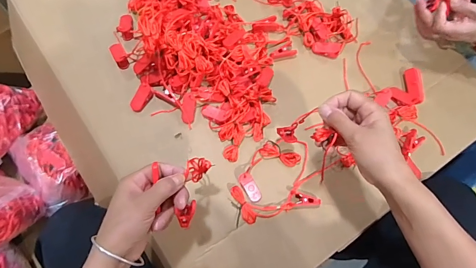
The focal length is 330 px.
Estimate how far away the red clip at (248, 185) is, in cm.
51.9
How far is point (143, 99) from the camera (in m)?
0.55
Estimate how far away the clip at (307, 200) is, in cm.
51.6
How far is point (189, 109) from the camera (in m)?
0.55
